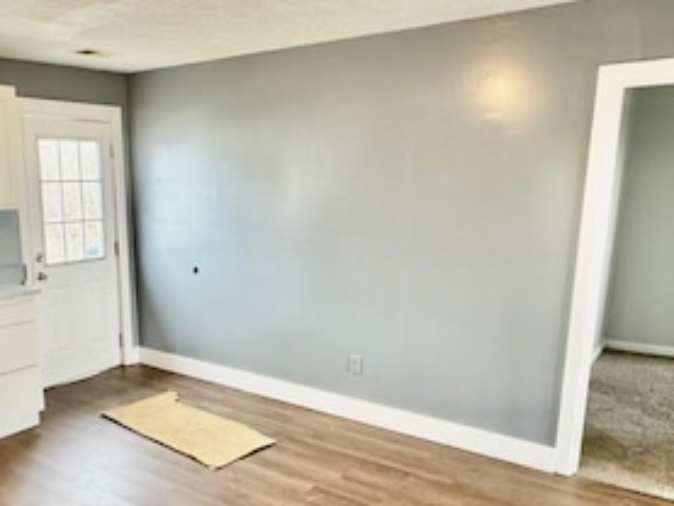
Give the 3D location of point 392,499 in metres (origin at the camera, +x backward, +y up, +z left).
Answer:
(-3.18, -1.29, -0.26)

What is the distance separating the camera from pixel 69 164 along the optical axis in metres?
4.63

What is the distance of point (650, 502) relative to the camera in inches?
132

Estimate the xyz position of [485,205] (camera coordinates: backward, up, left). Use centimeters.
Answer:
(-374, 24, -78)

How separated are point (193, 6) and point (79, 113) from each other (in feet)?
6.55

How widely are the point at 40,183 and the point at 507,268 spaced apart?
331 cm

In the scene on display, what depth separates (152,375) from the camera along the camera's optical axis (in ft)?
16.2

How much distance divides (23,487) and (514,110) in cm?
334

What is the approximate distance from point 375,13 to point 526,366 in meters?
2.10

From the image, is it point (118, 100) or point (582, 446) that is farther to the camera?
point (118, 100)

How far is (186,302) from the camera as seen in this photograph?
500cm

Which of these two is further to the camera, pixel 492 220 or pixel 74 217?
pixel 74 217

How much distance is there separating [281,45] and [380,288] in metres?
1.73

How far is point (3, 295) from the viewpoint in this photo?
11.5 feet

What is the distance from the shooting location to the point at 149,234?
5139mm

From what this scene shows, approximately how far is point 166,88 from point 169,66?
0.17 m

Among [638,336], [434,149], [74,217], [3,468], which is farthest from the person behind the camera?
[638,336]

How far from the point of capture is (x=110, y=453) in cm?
343

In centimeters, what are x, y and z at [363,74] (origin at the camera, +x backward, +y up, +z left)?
(-404, 108, -11)

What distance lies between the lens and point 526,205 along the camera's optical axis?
363 centimetres

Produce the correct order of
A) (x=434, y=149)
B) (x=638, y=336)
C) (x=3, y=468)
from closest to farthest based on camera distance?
(x=3, y=468)
(x=434, y=149)
(x=638, y=336)

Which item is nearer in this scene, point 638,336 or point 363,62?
point 363,62

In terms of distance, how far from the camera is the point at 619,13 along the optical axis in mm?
3369
